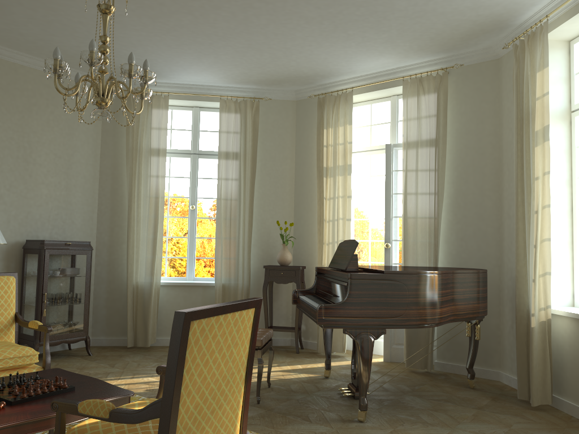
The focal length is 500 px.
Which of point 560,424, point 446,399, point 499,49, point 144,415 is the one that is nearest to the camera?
point 144,415

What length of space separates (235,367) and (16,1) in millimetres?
4322

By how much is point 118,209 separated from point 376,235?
3.51m

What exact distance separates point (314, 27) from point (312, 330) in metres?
3.86

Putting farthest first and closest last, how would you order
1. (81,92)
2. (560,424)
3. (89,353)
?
(89,353)
(560,424)
(81,92)

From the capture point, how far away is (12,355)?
140 inches

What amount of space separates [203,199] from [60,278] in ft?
7.42

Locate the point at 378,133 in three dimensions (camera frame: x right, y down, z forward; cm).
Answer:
(120, -112, 675)

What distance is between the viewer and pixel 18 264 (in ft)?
19.6

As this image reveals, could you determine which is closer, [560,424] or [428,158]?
[560,424]

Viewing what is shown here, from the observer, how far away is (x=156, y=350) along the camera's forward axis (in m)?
6.46

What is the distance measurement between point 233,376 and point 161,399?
1.58 ft

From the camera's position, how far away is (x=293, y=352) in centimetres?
651

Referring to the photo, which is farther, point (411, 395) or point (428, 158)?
point (428, 158)

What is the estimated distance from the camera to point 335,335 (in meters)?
6.43

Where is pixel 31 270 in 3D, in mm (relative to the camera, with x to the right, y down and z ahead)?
(-2962, 615, 5767)

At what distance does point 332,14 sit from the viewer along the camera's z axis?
4.84 metres

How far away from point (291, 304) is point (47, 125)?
3.95 meters

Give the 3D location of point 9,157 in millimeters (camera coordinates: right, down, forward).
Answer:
(-3302, -698, 5922)

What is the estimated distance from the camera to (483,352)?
17.8 ft

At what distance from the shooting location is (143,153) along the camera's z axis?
6.77 metres

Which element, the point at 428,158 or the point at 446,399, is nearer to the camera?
the point at 446,399

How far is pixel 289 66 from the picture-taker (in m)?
6.21
